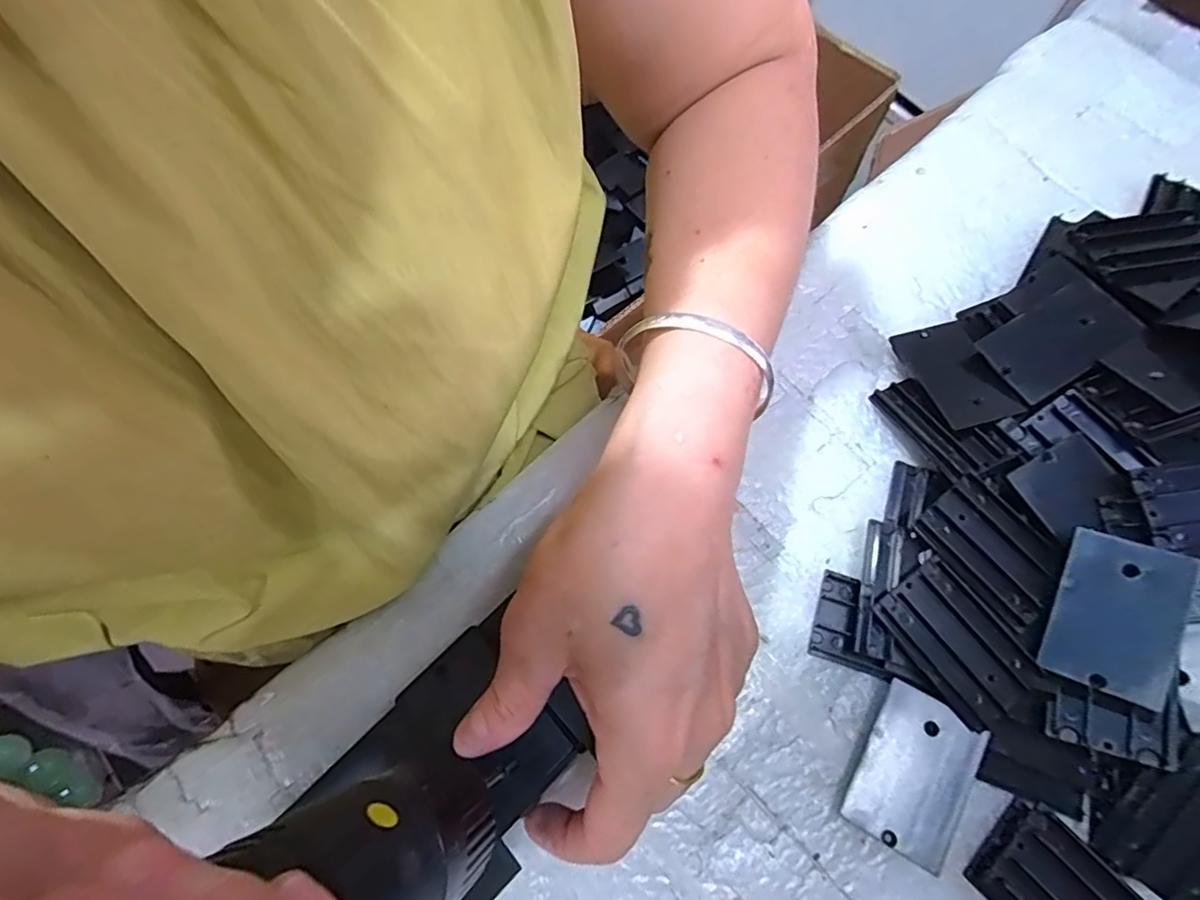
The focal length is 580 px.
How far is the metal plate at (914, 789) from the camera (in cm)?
21.9
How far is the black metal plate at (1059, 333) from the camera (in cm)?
26.2
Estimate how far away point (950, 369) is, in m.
0.27
